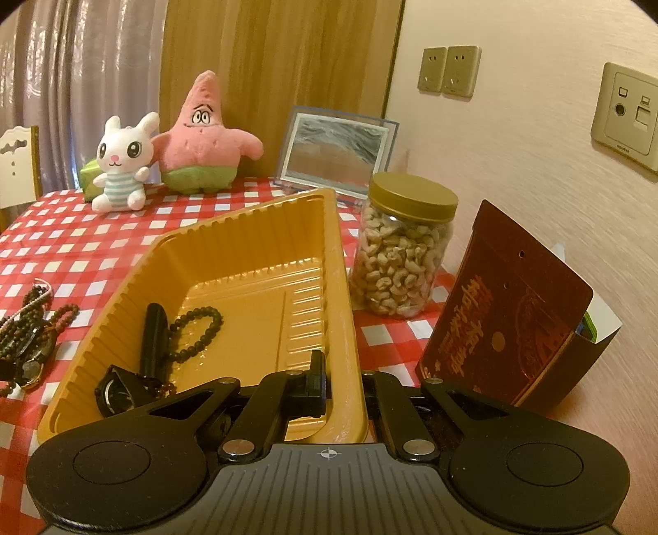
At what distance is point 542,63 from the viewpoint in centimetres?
20.1

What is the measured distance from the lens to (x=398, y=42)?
50.2 centimetres

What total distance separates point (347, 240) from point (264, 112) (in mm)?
349

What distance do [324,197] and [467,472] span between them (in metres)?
0.233

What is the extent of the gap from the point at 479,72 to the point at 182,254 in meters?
0.433

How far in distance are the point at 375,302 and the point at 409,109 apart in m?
0.415

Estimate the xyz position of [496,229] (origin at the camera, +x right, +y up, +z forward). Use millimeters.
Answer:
(99, 32, 160)

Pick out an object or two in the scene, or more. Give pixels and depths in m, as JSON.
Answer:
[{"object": "dark red packet", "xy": [506, 313], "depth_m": 0.151}]

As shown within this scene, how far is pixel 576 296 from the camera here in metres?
0.104

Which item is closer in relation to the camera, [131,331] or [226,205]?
[131,331]

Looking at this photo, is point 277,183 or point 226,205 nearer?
point 226,205

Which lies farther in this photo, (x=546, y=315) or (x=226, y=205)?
(x=226, y=205)

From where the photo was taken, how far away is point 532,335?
0.431 feet

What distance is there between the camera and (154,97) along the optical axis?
3.512ft

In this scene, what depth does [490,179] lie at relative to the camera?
329mm

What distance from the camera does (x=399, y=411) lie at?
6.9 cm

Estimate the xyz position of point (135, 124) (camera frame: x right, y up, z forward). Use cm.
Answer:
(-92.4, 76.2, 110.7)

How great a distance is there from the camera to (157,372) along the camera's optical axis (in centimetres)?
18.8
